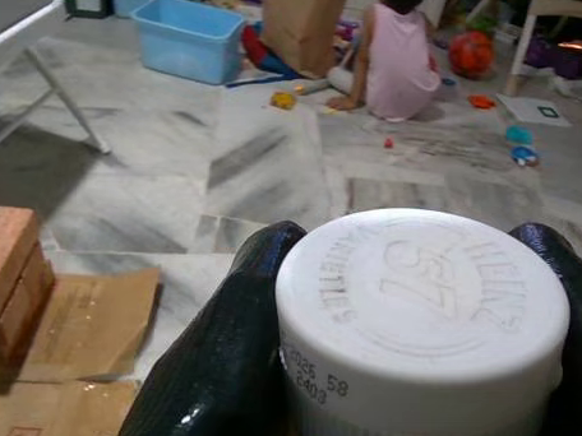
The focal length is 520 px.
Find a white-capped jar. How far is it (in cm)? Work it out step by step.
Pixel: (421, 334)
Endpoints: (280, 350), (562, 350)
Span in the image = 562 - 280 = 282 px
Physical span: about 3.4 cm
Distance = focal length * physical span / span in the image = 520 * 3.4 / 282 = 6.3 cm
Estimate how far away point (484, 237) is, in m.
0.075
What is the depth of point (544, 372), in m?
0.060
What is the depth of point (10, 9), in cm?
93.4
